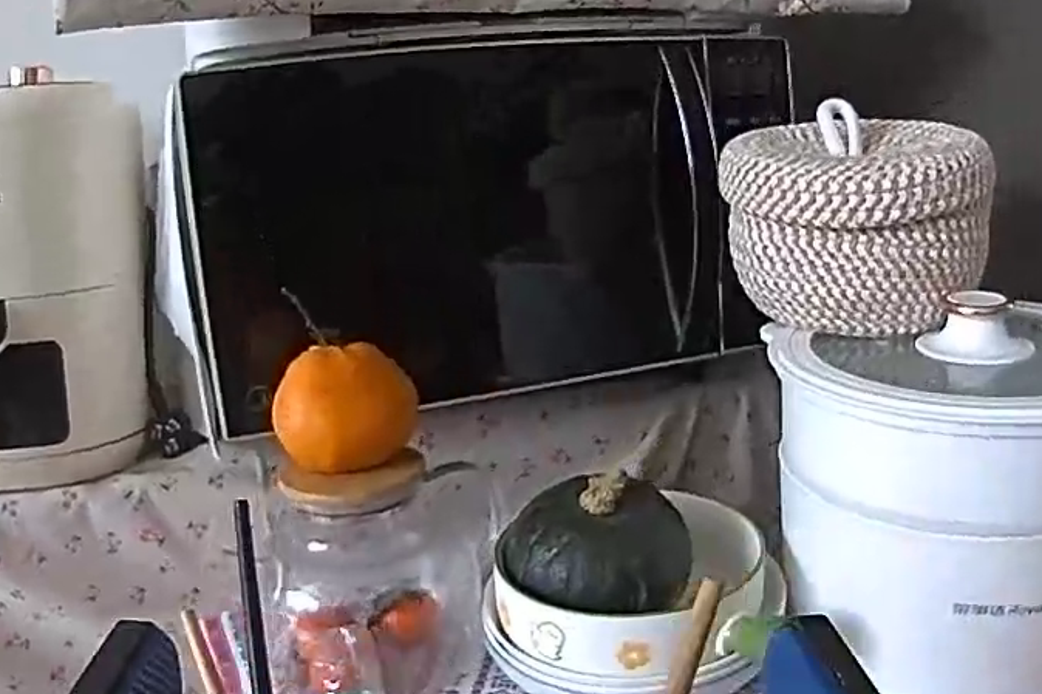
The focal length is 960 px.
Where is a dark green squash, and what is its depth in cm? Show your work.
Location: (594, 540)
Endpoints: (498, 541), (690, 541)
Span in pixels = 690 - 498 = 192 px
Physical span ~ 10.3 cm
Depth = focal length * physical span / span in pixels = 960 * 10.3 / 192 = 51.5 cm
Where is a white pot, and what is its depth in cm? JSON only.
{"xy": [954, 470], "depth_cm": 39.6}
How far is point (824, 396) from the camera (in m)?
0.440
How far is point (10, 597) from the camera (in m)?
0.623
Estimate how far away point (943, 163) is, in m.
0.449
